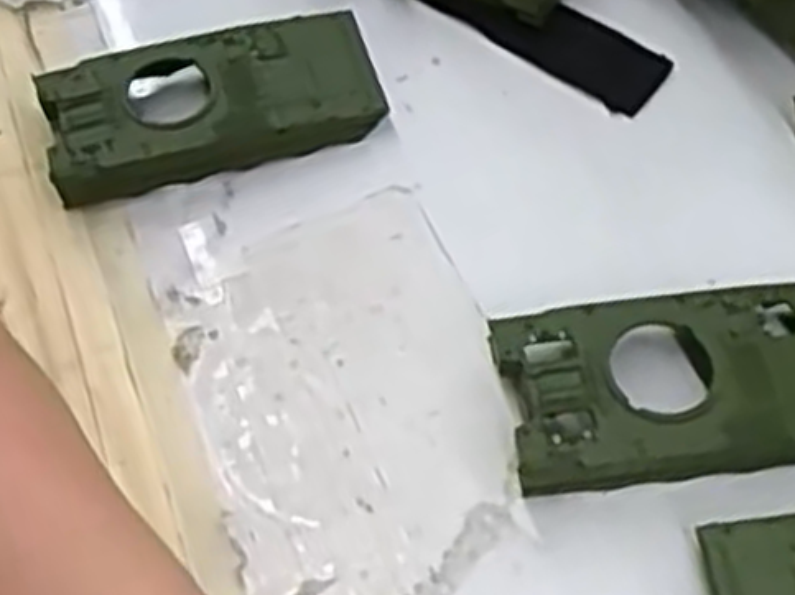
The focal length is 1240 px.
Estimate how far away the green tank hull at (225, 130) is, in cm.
39.5
